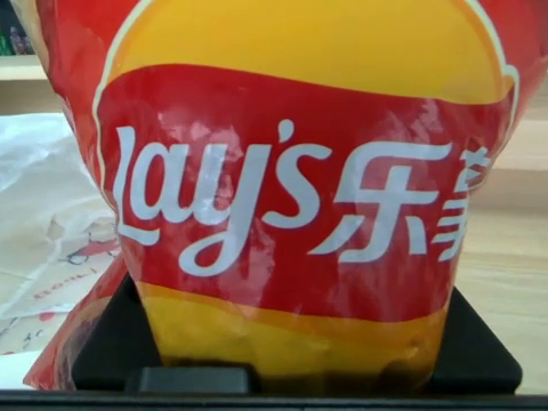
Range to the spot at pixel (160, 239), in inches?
2.3 in
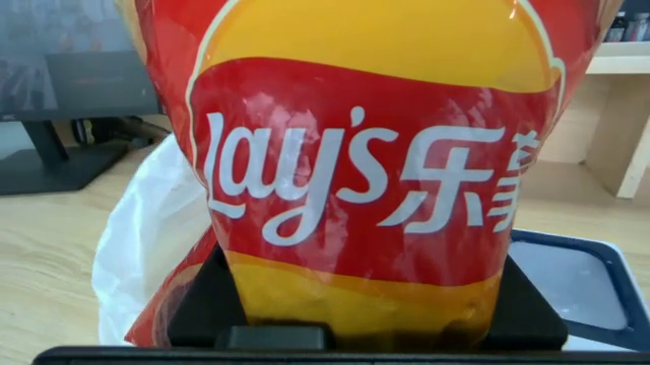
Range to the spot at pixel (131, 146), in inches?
25.7 in
